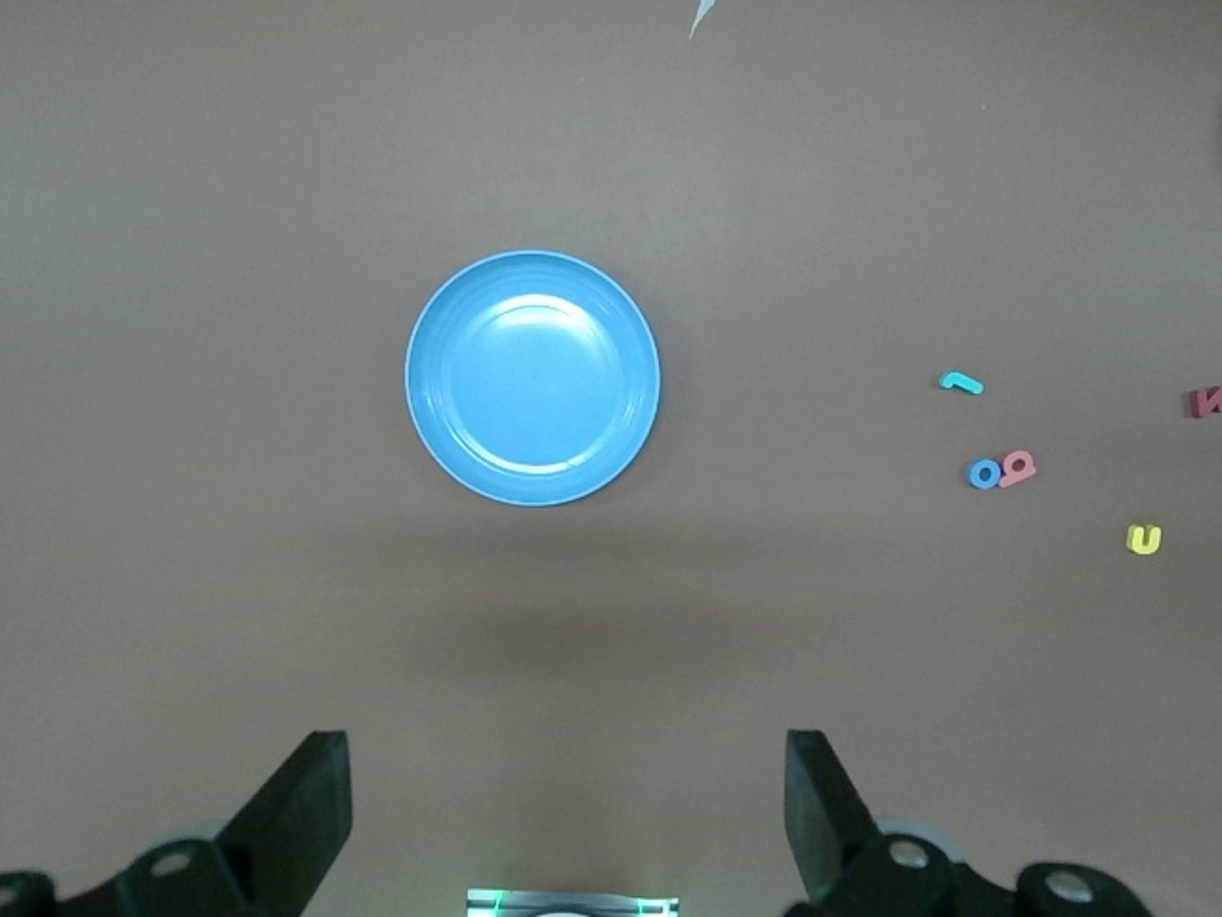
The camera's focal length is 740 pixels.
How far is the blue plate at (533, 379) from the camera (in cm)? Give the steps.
True size: about 19.9 cm
Edges: (441, 286), (623, 468)
Size in pixels = sqrt((623 - 441)^2 + (468 - 286)^2) = 257 px
Depth = focal length * true size / size in pixels = 740 * 19.9 / 257 = 57.3 cm
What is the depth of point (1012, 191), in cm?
57.8
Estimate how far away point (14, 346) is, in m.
0.593
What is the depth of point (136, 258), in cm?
58.3
